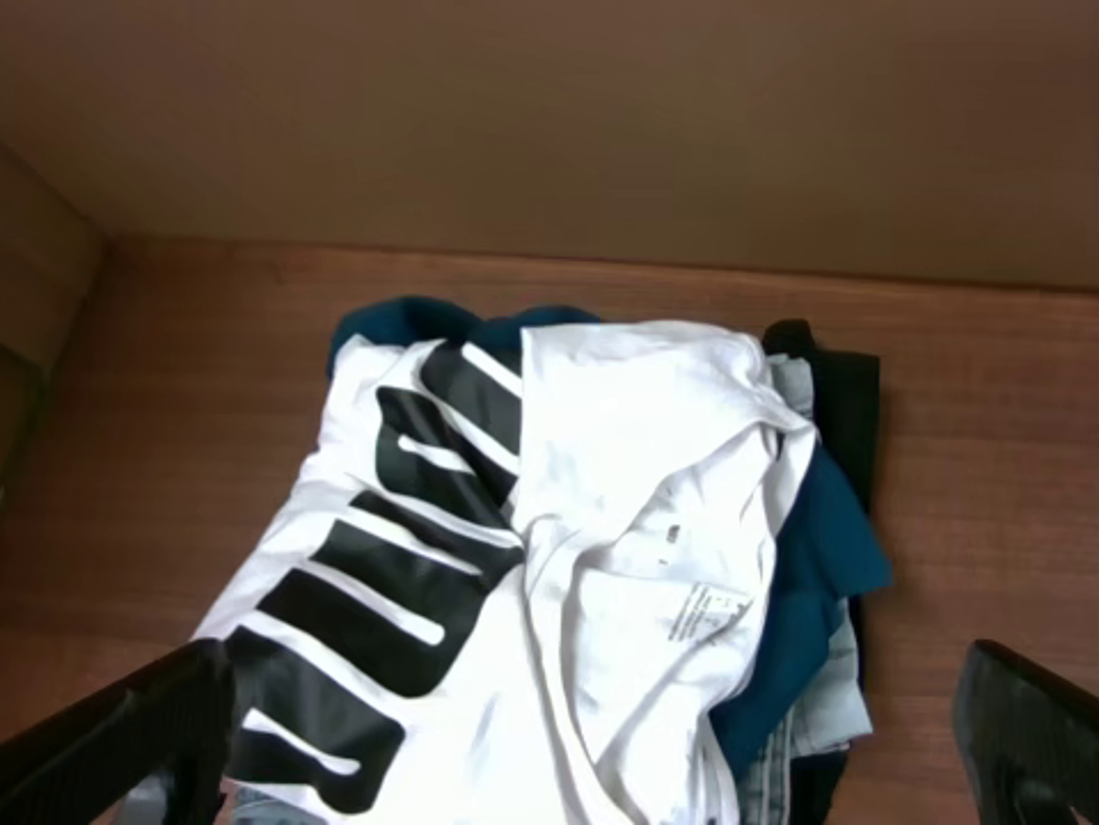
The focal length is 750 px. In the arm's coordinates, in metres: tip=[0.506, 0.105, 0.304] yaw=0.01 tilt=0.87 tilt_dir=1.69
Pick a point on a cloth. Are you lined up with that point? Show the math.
Cloth: at (486, 617)
Spot straight below the gripper: (664, 715)
Offset right in the image ≈ -0.063 m
Offset up in the image ≈ 0.033 m
Image right, in the arm's axes = (cos(yaw), sin(yaw)) = (cos(0.01), sin(0.01)) = (1.000, 0.010)
Image up, in the arm's axes = (-sin(yaw), cos(yaw)) = (-0.010, 1.000)
Move = offset right * image right + offset up * image up = -0.063 * (1.000, 0.010) + 0.033 * (-0.010, 1.000) = (-0.063, 0.032) m
Target = tip + move = (0.506, 0.105) + (-0.063, 0.032) = (0.443, 0.137) m
Distance to move = sqrt((-0.063)^2 + 0.032^2) = 0.071 m
Lined up (within 0.02 m)? 0.071 >= 0.02, so no
